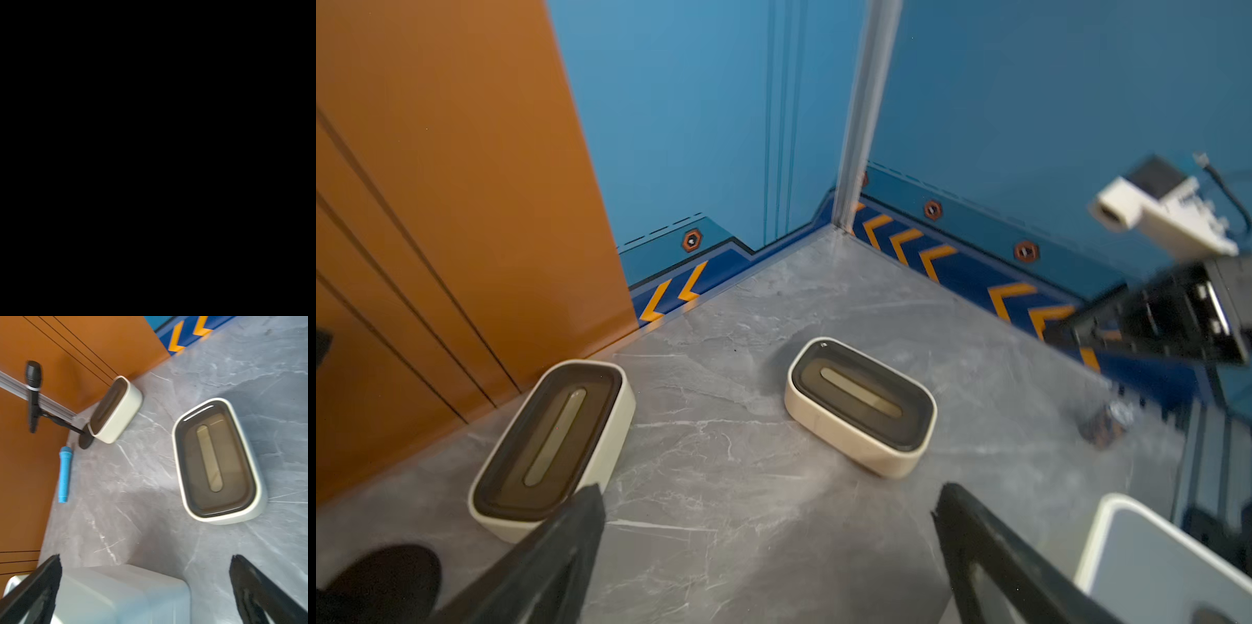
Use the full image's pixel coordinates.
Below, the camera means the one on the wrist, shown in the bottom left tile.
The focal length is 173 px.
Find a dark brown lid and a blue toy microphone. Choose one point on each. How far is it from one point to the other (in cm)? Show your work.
Dark brown lid: at (216, 459), depth ≈ 29.3 cm
Blue toy microphone: at (65, 473), depth ≈ 73.6 cm
Gap in the image plane ≈ 46.4 cm
Depth gap = 73.6 − 29.3 = 44.3 cm
Total distance = √(gap in the image plane² + depth gap²) = √(46.4² + 44.3²) = 64.2 cm
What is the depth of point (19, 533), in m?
0.718
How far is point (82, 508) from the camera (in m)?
0.624
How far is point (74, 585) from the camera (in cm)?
23.8
